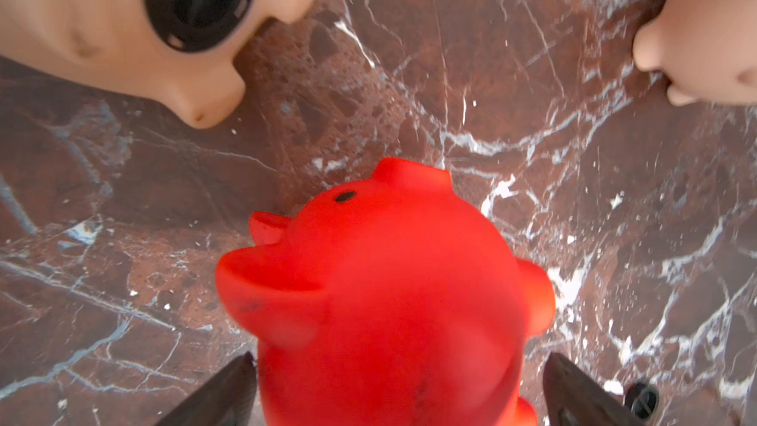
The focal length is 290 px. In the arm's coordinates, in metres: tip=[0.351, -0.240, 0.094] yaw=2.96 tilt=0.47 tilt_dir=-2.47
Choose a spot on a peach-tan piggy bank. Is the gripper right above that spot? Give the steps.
Peach-tan piggy bank: pixel (727, 39)
Where the gripper would land: (397, 369)
Gap right in the picture ≈ 0.204 m
Gap up in the picture ≈ 0.129 m
Picture right, in the arm's axes = (cos(yaw), sin(yaw)) = (cos(2.96), sin(2.96)) = (-0.984, 0.181)
Picture up, in the arm's axes = (-sin(yaw), cos(yaw)) = (-0.181, -0.984)
Move = gap right · picture right + gap up · picture up = 0.204 · (-0.984, 0.181) + 0.129 · (-0.181, -0.984) = (-0.224, -0.090) m
New position = tip + move = (0.351, -0.240) + (-0.224, -0.090) = (0.127, -0.330) m
Distance to move = √((-0.224)² + (-0.090)²) = 0.241 m
Lined up (within 0.02 m)? 0.241 ≥ 0.02, so no
